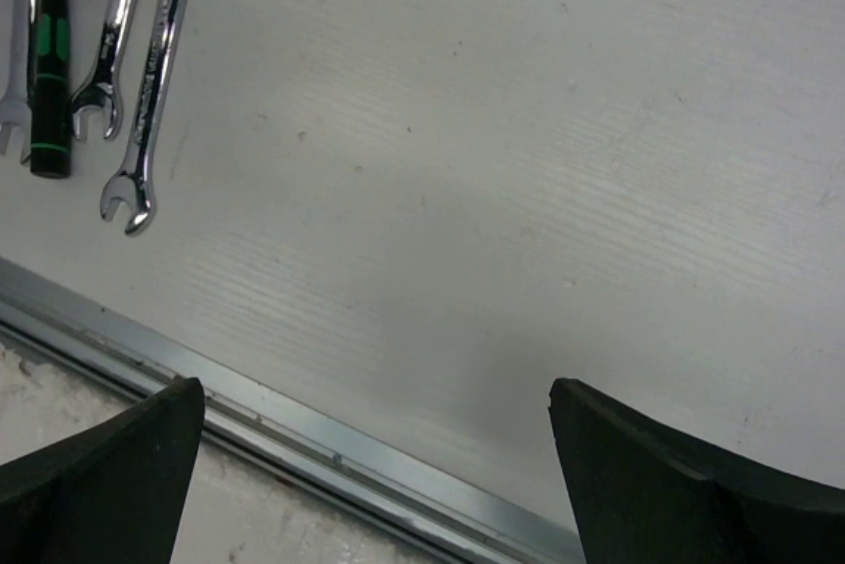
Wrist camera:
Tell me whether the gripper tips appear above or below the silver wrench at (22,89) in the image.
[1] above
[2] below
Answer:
2
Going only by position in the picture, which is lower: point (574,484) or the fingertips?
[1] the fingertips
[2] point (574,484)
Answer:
2
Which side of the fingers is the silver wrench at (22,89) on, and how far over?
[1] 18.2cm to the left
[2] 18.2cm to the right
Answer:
1
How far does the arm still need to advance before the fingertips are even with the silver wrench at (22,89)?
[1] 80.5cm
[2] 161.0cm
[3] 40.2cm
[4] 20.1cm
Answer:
4
